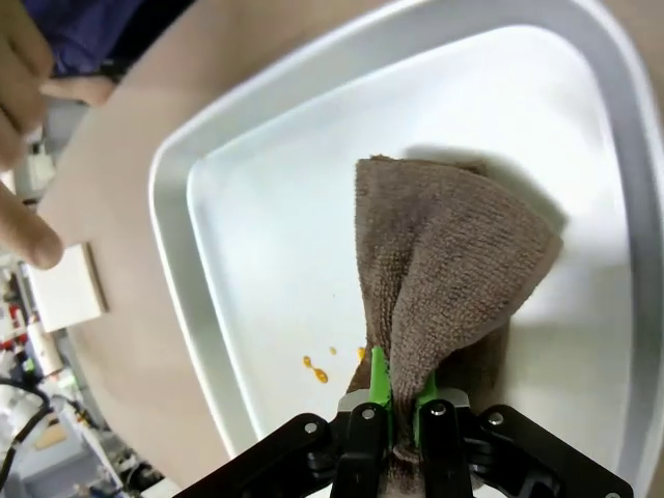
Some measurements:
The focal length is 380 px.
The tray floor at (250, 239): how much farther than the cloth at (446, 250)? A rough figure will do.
approximately 12 centimeters
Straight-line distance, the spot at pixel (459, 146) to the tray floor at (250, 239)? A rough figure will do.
approximately 14 centimeters
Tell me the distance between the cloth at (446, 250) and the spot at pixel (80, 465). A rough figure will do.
approximately 561 centimeters
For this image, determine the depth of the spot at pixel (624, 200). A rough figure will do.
approximately 11 centimeters
